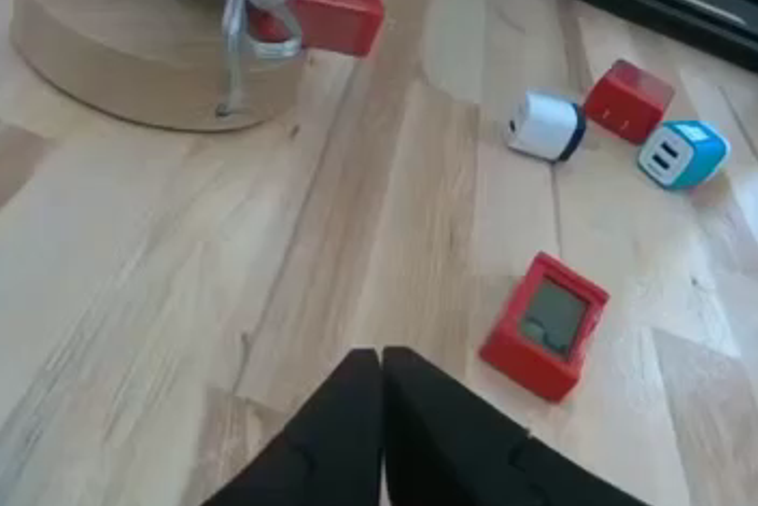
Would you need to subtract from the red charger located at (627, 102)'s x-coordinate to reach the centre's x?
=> Yes
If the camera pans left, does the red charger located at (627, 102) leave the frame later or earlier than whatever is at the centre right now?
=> Earlier
